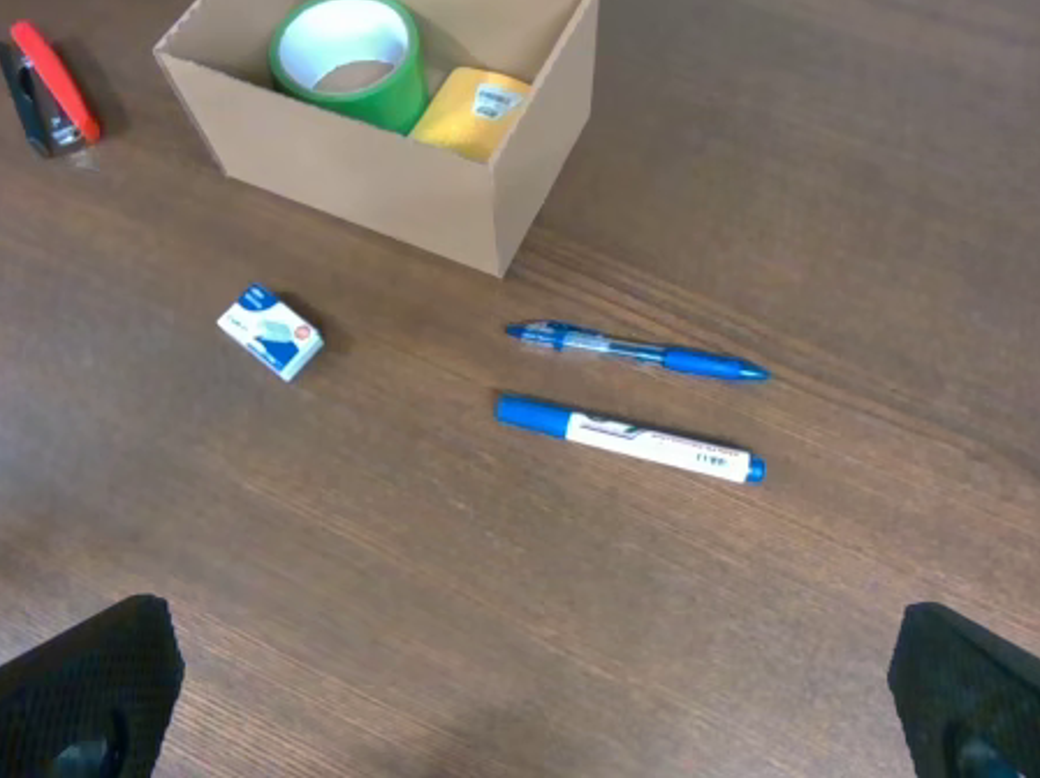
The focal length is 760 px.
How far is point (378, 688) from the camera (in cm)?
34.9
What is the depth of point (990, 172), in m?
0.47
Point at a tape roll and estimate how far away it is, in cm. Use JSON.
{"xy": [350, 26], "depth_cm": 47.0}
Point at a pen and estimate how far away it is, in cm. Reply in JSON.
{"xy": [540, 417], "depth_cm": 39.1}
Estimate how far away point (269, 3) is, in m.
0.45
